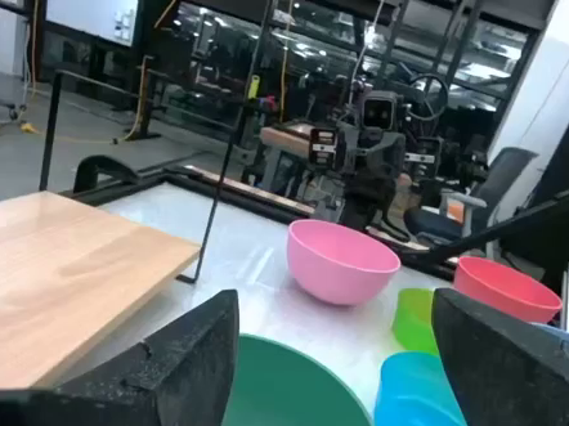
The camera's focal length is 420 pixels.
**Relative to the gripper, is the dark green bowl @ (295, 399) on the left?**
Yes.

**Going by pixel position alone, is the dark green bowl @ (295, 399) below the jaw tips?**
Yes.

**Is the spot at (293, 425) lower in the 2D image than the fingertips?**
Yes.

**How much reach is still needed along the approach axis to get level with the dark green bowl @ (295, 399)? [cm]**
13.7 centimeters.

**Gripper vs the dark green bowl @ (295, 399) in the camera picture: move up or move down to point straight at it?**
Down.

